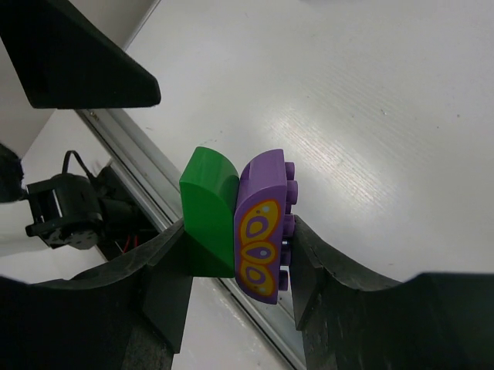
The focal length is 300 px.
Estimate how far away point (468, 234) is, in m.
0.309
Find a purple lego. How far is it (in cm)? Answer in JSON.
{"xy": [268, 189], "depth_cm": 10.7}
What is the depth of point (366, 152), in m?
0.360
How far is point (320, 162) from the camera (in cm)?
38.0
